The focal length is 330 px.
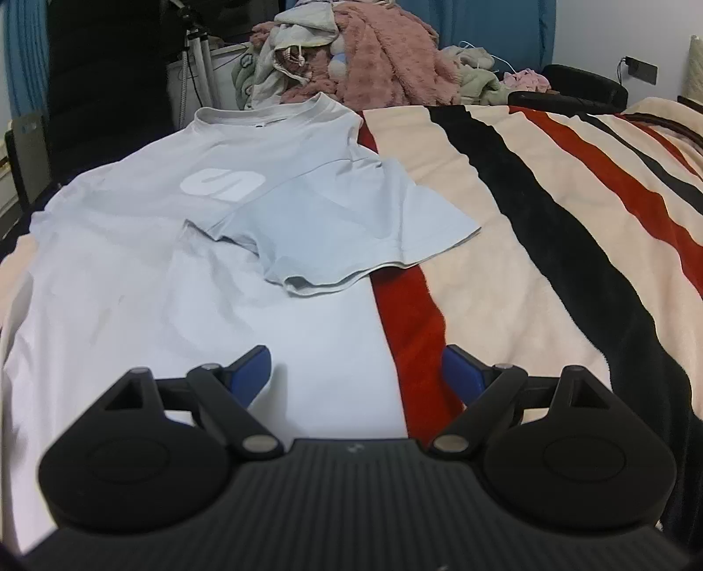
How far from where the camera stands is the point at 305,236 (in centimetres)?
26.6

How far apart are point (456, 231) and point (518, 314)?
0.316 feet

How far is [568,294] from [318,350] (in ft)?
0.673

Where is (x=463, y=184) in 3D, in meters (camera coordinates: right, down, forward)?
(0.121, -0.104, 0.347)

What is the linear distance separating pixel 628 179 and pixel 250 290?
0.534 metres

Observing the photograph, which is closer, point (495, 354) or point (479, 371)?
point (479, 371)

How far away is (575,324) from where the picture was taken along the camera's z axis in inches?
8.23

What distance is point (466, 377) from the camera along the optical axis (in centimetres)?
10.8

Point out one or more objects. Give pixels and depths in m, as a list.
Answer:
- tripod (198, 57): 1.042 m
- striped blanket (527, 229): 0.295 m
- pale blue T-shirt (185, 281): 0.238 m

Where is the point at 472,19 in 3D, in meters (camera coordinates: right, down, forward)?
(0.545, -1.211, 1.120)

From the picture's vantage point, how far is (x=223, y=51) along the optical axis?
1.192 meters

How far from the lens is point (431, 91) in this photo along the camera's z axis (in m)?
0.918

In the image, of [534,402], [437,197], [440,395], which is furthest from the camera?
[437,197]

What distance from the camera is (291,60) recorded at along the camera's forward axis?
904 mm

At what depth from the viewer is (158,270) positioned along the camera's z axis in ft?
0.859

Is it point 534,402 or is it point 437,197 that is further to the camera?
point 437,197

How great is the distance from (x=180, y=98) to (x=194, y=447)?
63.40 inches

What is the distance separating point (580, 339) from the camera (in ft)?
0.647
